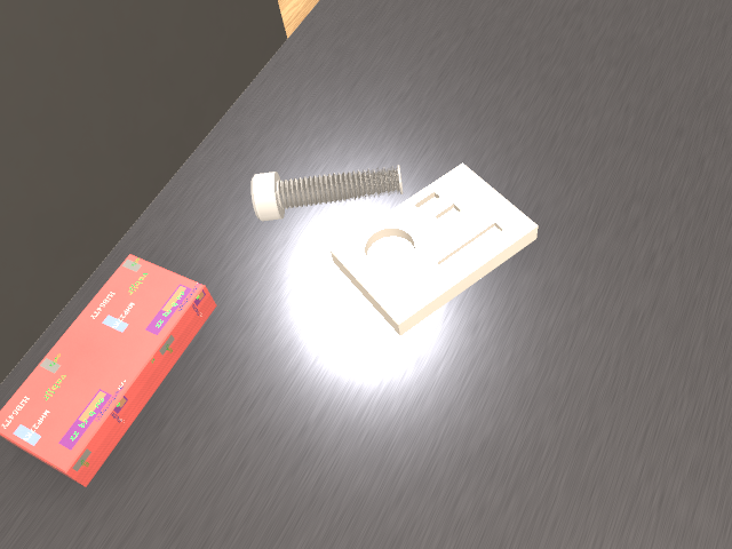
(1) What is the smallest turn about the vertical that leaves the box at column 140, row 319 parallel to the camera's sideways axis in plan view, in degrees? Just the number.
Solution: 62
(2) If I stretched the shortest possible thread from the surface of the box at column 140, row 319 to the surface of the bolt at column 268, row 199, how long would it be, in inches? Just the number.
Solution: 2.4
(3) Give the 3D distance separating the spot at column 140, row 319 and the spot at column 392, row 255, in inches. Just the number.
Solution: 6.1
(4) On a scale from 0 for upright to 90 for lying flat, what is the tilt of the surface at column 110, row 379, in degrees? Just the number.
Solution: 90
